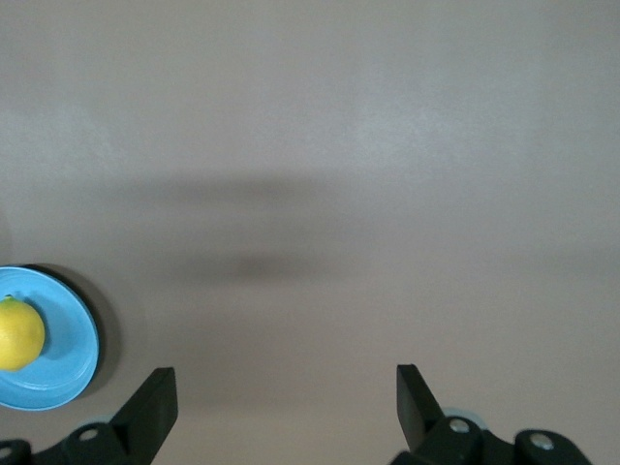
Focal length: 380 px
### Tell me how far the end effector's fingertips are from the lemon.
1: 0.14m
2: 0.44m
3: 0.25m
2

